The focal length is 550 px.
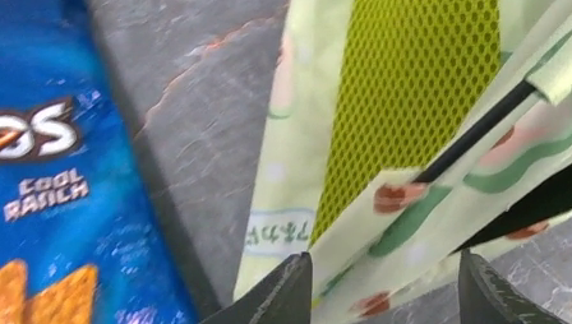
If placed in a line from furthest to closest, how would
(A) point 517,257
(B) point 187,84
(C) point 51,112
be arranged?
(B) point 187,84 > (C) point 51,112 > (A) point 517,257

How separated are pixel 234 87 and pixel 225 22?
41 mm

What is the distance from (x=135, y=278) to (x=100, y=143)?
7.4 cm

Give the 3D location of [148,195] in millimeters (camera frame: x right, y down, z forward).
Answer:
(-68, 18, 300)

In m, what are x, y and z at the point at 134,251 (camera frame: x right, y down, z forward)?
(-0.071, 0.044, 0.283)

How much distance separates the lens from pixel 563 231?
0.280 metres

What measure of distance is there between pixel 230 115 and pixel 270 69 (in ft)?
0.116

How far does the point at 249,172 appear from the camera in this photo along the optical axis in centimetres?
32.1

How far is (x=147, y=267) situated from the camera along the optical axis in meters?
0.280

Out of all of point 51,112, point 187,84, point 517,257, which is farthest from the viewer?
point 187,84

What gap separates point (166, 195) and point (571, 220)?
0.227m

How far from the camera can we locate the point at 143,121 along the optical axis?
339 millimetres

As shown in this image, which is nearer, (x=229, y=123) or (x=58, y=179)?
(x=58, y=179)

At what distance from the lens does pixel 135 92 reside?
0.344 meters

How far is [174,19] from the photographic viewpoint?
35.0cm

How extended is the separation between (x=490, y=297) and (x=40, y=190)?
248 millimetres

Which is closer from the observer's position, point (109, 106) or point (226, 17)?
point (109, 106)

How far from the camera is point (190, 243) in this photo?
1.045 feet

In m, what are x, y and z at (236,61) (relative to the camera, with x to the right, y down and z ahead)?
(-0.027, -0.058, 0.337)

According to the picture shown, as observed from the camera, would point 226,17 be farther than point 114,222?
Yes

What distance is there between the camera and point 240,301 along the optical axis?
10.9 centimetres

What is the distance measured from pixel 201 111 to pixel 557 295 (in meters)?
0.226

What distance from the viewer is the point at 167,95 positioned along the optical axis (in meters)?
0.340
